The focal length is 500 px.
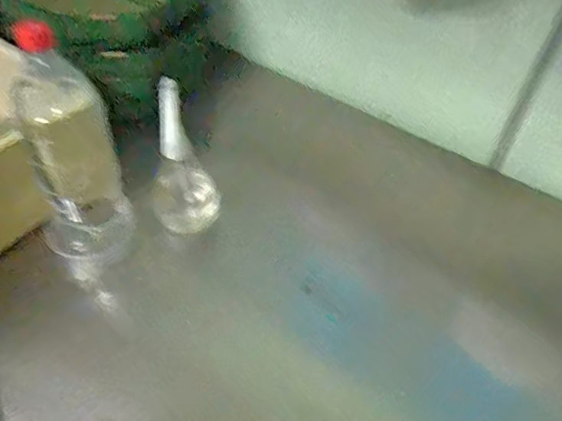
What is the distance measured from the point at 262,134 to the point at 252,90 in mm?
65

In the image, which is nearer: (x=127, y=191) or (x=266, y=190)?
(x=127, y=191)

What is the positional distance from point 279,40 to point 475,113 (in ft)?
1.117

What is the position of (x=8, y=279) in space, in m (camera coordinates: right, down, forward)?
(-0.356, 0.089, 0.648)

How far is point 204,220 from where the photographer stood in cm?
71.7

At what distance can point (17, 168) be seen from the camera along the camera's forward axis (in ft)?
2.077

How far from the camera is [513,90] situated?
2.473 feet

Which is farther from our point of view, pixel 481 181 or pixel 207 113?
pixel 481 181

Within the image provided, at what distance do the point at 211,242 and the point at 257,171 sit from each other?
12.5cm

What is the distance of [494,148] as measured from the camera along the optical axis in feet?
2.592

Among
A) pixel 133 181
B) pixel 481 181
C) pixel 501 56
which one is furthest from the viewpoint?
pixel 481 181

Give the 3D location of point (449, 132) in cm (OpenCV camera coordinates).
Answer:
(27.9, -12.9, 82.6)

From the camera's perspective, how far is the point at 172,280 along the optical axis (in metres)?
0.717

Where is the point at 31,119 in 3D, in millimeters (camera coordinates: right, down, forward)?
(-279, -102, 556)

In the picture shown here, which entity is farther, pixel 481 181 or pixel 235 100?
pixel 481 181

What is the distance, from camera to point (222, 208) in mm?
726

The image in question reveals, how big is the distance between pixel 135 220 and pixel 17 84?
23.0cm

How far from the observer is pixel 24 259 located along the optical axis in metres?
0.655

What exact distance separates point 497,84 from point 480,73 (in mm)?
31

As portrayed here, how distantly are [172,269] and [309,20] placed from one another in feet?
1.507

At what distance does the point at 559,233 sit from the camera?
0.821 meters

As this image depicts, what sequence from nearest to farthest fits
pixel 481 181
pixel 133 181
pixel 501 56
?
pixel 133 181
pixel 501 56
pixel 481 181

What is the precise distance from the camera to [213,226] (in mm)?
727
